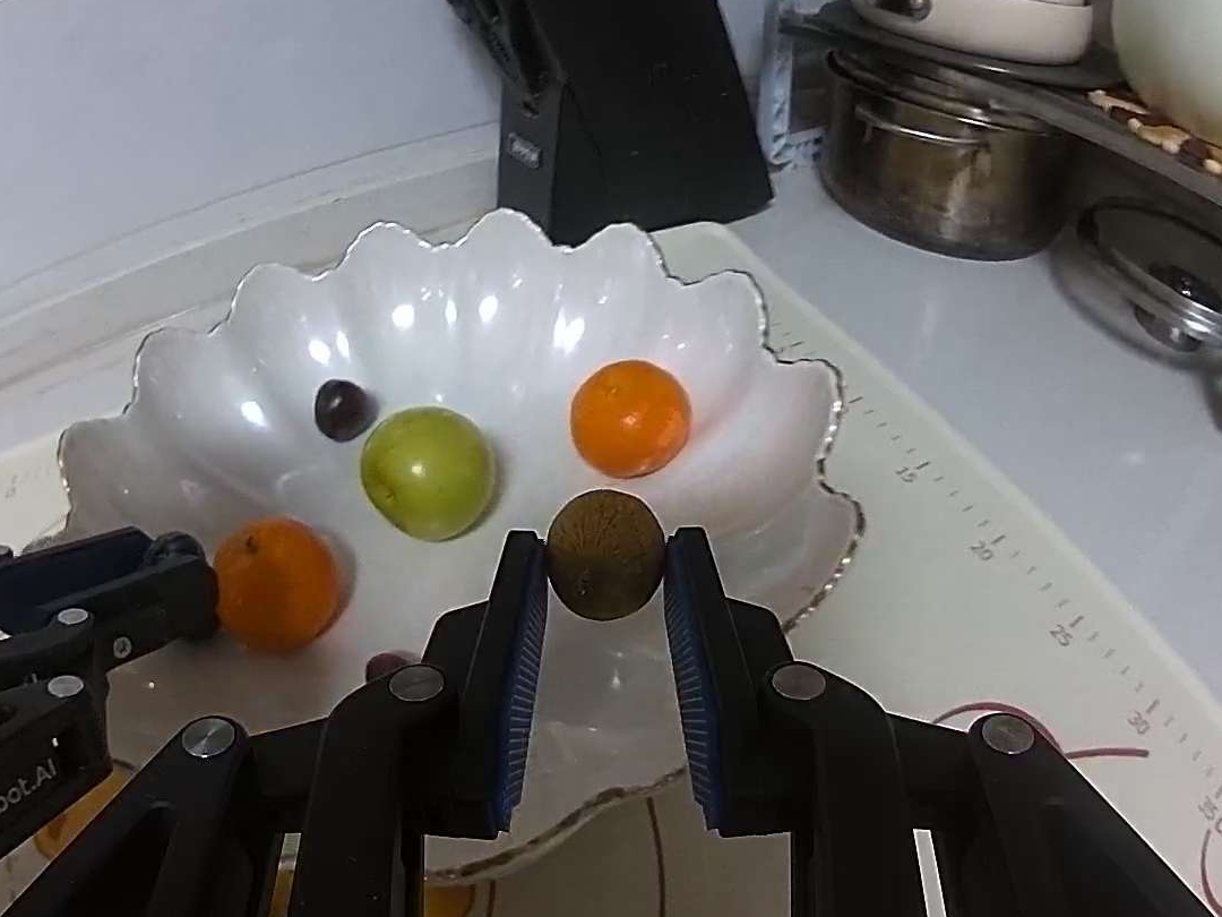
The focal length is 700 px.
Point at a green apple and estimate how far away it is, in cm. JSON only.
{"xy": [427, 472], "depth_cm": 23.1}
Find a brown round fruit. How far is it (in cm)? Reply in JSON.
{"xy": [604, 551], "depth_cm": 11.3}
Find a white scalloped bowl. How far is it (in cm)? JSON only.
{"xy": [706, 325], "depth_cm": 27.5}
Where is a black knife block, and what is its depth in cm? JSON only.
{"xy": [626, 40], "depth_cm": 34.4}
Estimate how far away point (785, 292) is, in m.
0.389
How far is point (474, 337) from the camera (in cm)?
31.8
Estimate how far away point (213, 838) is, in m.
0.047
